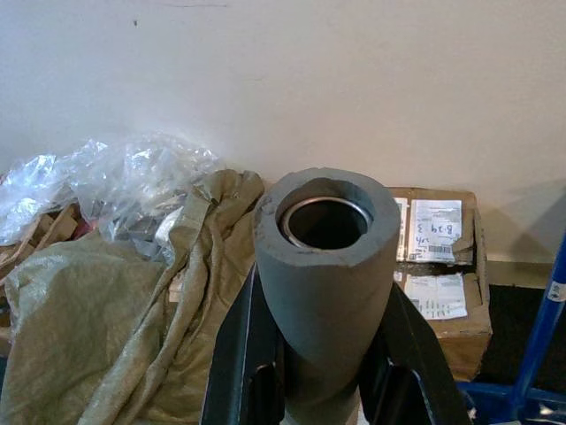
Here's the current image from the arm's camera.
Need depth of the broom handle at [326, 266] from the camera. Roughly is fine. Use a full sentence.
=> The picture puts the broom handle at [326, 266] at a depth of 6cm.
Less than 40cm from the camera: is that where the surface at [195, 228] is? Answer yes or no.
=> no
Tell me the distance between the surface at [195, 228] and the broom handle at [326, 266]. Roughly is fine. Use a full sentence.
=> Taking depth into account, the surface at [195, 228] and the broom handle at [326, 266] are 61cm apart.
The surface at [173, 258] or the surface at [100, 148], farther from camera? Use a full sentence.
=> Between the surface at [173, 258] and the surface at [100, 148], the more distant from the lens is the surface at [100, 148].
Estimate depth: the surface at [487, 224]. Roughly is fine. Use a full sentence.
=> Looking through the camera, the surface at [487, 224] is about 77cm away.
Please identify which of the surface at [543, 120] and the surface at [340, 289] is nearest the camera. Use a full sentence.
=> Between the surface at [543, 120] and the surface at [340, 289], the one more in the foreground is the surface at [340, 289].
Range to the surface at [318, 22]? Roughly is fine. Use a full sentence.
=> The estimated depth of the surface at [318, 22] from the camera is 57cm.
need distance the surface at [340, 289] to the surface at [487, 224]
Roughly is fine. Use a full sentence.
=> The surface at [487, 224] lies at a distance from the surface at [340, 289] of about 83cm.
